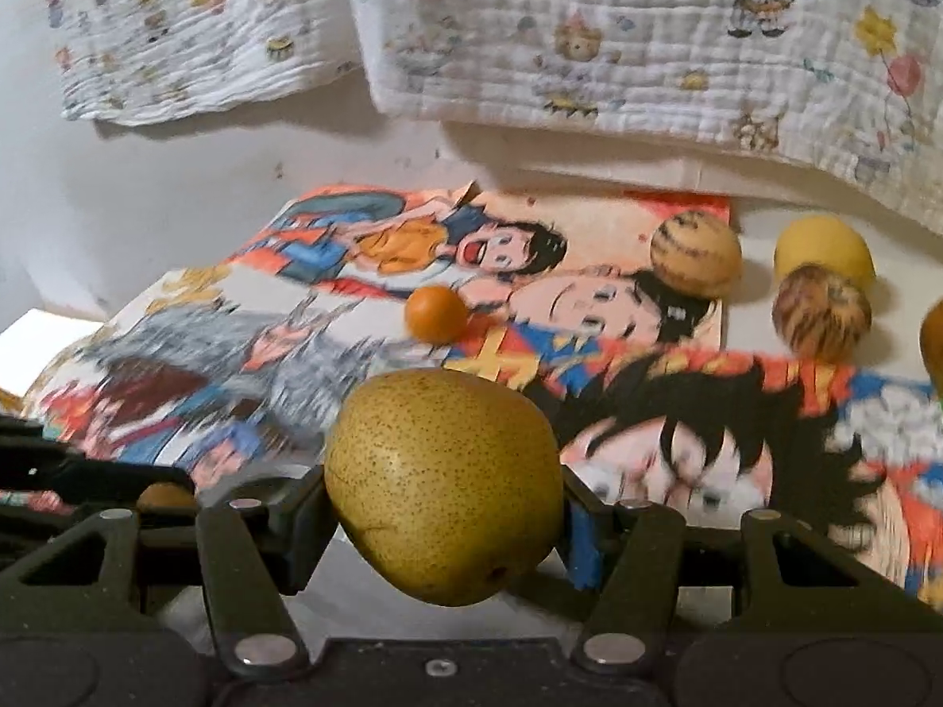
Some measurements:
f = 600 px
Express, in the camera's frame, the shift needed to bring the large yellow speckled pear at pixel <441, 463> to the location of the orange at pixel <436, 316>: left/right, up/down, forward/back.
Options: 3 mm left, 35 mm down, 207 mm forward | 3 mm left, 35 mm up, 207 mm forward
3 mm left, 35 mm up, 207 mm forward
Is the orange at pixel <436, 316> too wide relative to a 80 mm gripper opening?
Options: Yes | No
No
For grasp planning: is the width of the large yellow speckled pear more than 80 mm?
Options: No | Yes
No
